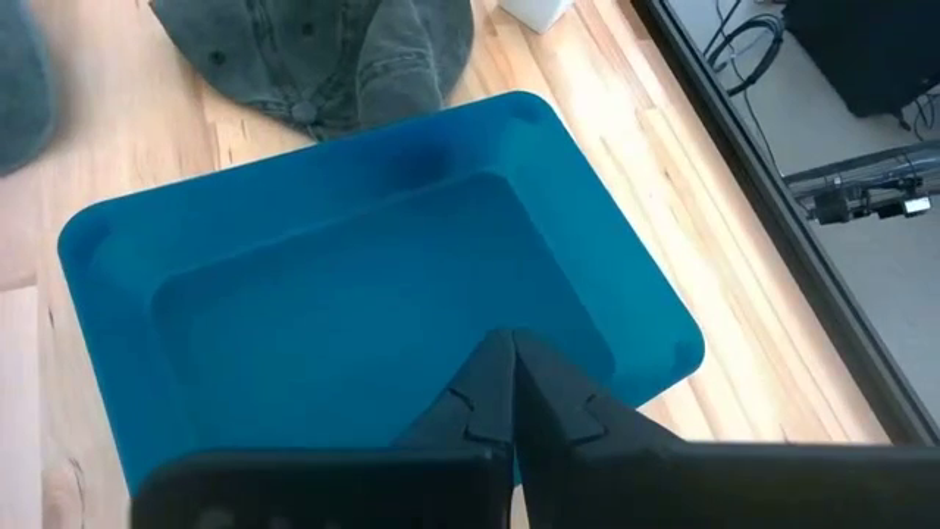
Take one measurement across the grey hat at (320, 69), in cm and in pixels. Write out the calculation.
Physical size ~ 18.0 cm
Opposite edges: (196, 69), (461, 69)
Size in the image = 461 - 196 = 265 px
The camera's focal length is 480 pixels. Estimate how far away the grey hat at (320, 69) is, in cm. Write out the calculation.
Distance from the camera = focal length * physical size / size in the image = 480 * 18.0 / 265 = 32.6 cm
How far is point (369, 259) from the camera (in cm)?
28.9
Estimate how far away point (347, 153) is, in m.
0.256
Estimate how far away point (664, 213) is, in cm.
36.1
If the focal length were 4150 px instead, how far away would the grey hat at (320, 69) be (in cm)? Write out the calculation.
Distance from the camera = focal length * physical size / size in the image = 4150 * 18.0 / 265 = 281.9 cm
